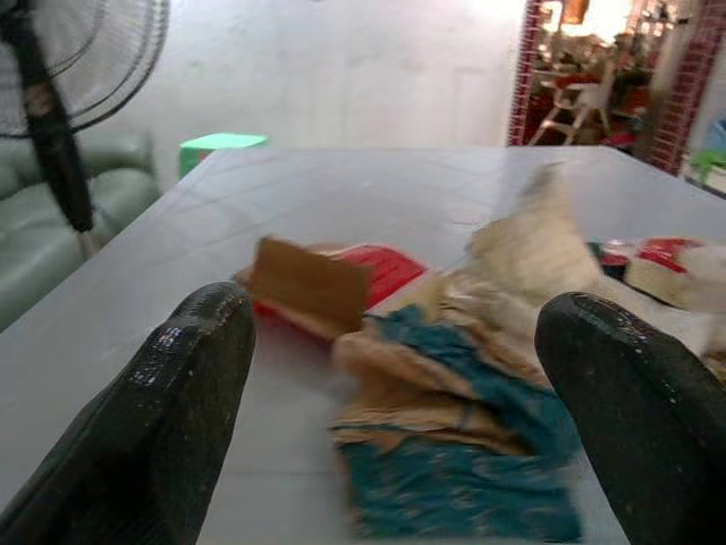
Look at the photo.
<question>Could you figure out which of point (142, 243) and point (56, 143) is farther away?</question>
<answer>Point (56, 143)</answer>
<question>Checking: how far is point (39, 149) from my camera right now? A rough figure will do.</question>
<answer>Approx. 0.73 meters</answer>
<question>Could you figure out which of point (676, 279) and point (530, 485) is farther away?</question>
<answer>Point (676, 279)</answer>
<question>Report the depth value at point (229, 303). A rough figure will do.</question>
<answer>Approx. 0.09 meters</answer>
<question>What is the depth value of point (538, 495)? A rough figure will do.</question>
<answer>Approx. 0.20 meters</answer>
<question>Please compute the straight-line distance between point (39, 149) and point (56, 143). A rough figure will do.</question>
<answer>Approx. 0.03 meters</answer>
